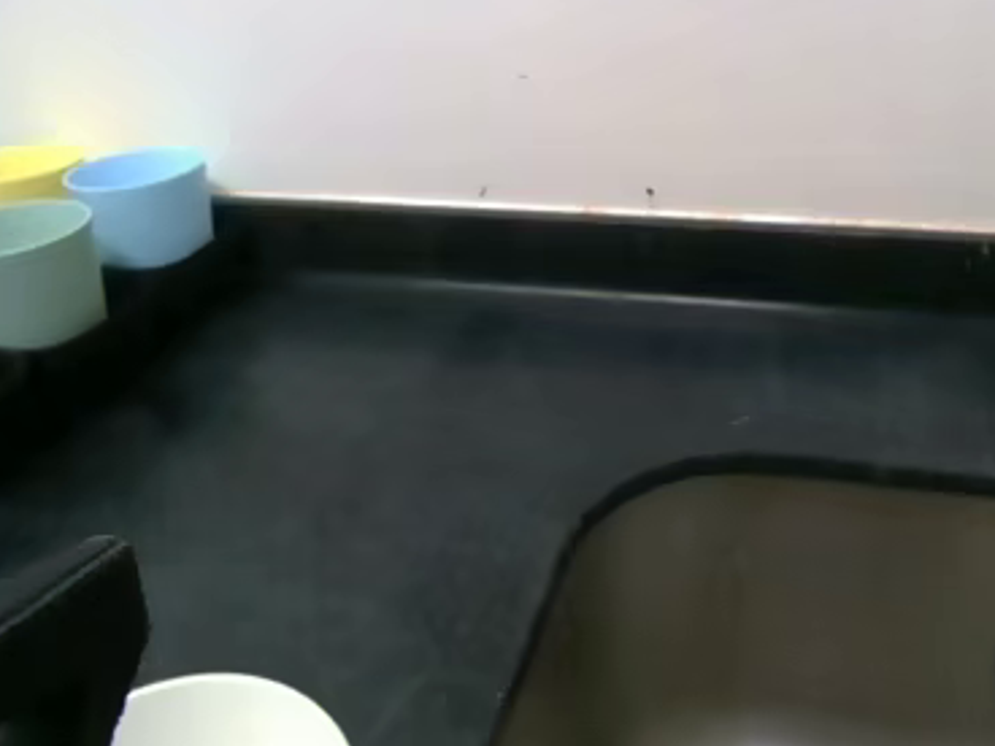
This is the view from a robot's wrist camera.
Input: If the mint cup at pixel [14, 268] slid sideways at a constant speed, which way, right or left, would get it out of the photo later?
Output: right
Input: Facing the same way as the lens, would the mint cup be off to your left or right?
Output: left
